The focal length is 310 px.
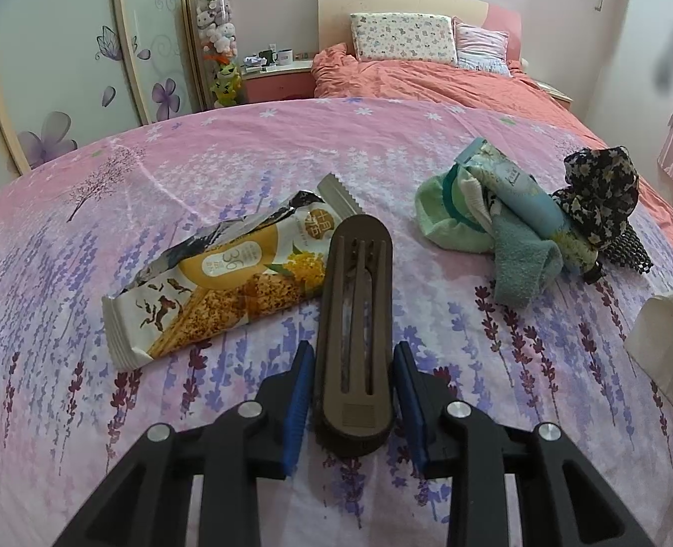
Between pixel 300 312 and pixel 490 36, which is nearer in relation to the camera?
pixel 300 312

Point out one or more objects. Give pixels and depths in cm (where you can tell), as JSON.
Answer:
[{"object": "torn yellow snack wrapper", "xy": [221, 279], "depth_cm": 13.0}, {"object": "brown oblong plastic cutlery case", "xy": [356, 324], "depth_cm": 11.7}, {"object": "lavender-print sheet", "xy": [81, 404]}]

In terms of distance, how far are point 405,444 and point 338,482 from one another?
0.029 m

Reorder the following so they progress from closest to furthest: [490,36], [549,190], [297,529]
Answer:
[297,529]
[549,190]
[490,36]

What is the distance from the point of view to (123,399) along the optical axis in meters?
0.108

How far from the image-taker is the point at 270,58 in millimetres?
1489

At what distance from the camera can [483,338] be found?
0.414 feet

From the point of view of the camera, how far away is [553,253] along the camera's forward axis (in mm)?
128

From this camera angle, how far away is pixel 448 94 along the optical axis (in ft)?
3.554

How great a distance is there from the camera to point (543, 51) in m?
1.483

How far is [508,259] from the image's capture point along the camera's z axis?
13.3 centimetres

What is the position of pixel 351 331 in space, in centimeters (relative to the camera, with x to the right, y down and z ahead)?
(0.6, 2.2, 11.6)

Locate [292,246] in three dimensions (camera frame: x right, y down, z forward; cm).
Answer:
(-2.1, -1.3, 14.4)

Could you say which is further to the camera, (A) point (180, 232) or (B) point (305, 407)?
(A) point (180, 232)

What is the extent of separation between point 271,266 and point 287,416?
75mm

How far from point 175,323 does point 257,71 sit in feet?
5.878

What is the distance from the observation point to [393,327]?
0.133 meters

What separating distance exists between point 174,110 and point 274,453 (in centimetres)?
186.9
